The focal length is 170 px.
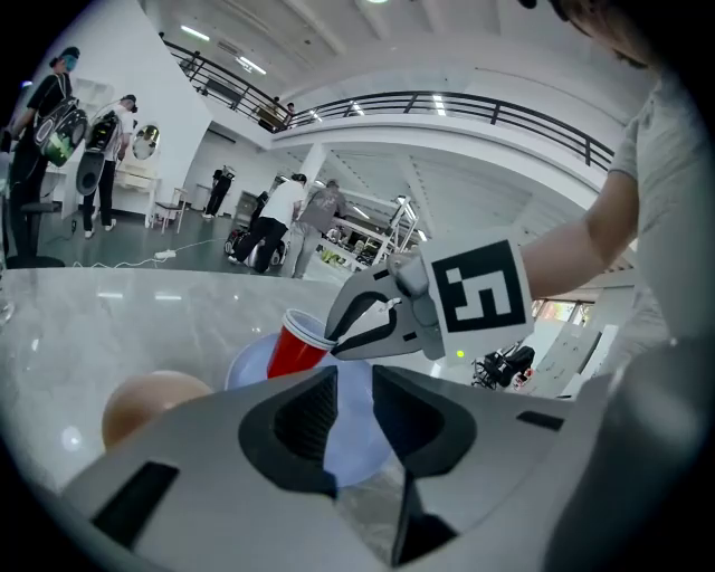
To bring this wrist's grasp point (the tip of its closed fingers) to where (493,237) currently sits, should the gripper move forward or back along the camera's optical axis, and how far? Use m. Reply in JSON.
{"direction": "back", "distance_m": 0.022}

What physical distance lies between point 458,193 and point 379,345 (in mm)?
3358

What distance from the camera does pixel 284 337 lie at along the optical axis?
17.8 centimetres

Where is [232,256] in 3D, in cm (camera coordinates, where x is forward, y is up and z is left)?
(208.3, 38.0, 175.5)

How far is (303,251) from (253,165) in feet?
14.96

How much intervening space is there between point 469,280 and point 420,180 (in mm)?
3497

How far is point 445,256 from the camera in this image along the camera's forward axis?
0.11m

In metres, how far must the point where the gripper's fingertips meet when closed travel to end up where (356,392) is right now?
0.21

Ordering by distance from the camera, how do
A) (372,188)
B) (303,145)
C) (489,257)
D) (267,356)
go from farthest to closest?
(372,188) → (303,145) → (267,356) → (489,257)

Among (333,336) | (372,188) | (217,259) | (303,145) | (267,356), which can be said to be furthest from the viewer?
(372,188)

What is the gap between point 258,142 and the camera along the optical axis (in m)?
3.25

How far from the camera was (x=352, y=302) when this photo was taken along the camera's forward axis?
0.18m

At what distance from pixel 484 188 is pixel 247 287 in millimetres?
3019

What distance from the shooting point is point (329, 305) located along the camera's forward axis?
561 mm

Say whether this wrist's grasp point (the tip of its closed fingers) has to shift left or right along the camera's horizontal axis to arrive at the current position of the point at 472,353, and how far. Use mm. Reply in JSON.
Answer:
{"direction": "right", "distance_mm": 74}

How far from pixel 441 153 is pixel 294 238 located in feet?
6.72

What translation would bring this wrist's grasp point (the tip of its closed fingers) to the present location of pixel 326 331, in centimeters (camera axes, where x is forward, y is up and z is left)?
(8.1, -0.3, 4.2)

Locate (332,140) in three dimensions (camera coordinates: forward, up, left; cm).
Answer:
(231.5, 240.2, 39.3)

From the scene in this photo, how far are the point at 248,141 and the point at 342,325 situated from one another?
6203 millimetres

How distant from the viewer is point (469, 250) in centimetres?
9.8

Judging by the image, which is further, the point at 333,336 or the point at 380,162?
the point at 380,162

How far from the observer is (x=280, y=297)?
0.46 metres

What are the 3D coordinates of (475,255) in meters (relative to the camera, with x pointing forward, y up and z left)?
(0.095, 0.018, -0.078)

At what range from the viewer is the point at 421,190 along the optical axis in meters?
3.04

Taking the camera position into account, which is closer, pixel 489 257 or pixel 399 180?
pixel 489 257

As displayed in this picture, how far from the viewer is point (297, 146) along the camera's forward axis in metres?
3.01

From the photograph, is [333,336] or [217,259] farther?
[217,259]
